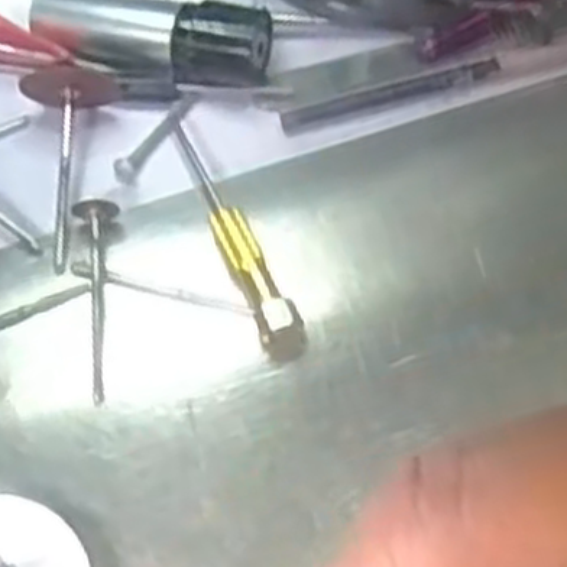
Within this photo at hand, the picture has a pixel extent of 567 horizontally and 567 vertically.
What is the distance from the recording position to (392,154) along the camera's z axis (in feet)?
0.902

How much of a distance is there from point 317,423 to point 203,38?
98 millimetres

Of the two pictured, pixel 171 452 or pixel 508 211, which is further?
pixel 508 211

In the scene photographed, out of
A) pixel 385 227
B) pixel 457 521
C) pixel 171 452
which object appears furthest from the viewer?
pixel 385 227

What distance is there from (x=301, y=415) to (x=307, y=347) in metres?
0.016

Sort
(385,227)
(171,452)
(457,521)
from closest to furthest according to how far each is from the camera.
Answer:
(457,521) < (171,452) < (385,227)

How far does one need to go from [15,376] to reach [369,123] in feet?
0.340

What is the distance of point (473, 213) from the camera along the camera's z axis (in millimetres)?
267

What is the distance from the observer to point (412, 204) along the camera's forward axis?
0.268 meters

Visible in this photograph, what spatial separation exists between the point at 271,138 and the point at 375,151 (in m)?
0.025

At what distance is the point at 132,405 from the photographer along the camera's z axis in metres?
0.245

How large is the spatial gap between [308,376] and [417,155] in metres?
0.063

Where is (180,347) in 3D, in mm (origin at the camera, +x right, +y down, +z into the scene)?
(-23, 14, 251)

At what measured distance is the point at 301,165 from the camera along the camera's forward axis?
0.274 m

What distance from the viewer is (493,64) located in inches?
11.16

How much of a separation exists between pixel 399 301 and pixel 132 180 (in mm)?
70

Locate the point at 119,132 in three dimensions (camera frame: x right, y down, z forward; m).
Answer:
(-0.041, -0.037, 0.281)

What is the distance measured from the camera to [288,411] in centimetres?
24.5

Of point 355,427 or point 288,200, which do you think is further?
point 288,200

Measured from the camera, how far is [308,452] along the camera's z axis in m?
0.240

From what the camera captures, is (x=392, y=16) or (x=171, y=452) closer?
(x=171, y=452)

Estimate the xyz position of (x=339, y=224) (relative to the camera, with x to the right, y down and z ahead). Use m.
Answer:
(0.013, -0.014, 0.266)

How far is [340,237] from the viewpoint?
264mm
